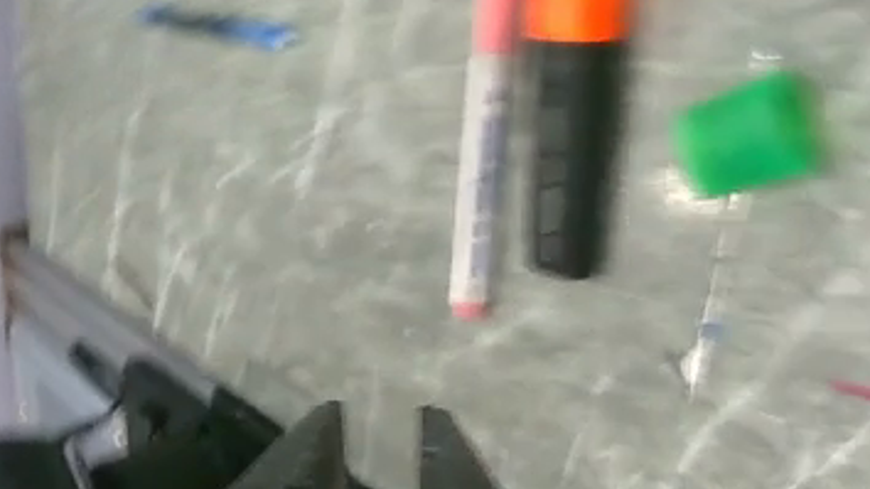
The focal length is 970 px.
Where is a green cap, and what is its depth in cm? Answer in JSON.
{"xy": [750, 138], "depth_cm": 24.4}
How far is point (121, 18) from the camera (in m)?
0.500
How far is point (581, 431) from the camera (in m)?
0.325
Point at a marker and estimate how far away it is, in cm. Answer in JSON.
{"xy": [495, 35], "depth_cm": 30.7}
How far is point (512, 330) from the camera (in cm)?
34.0
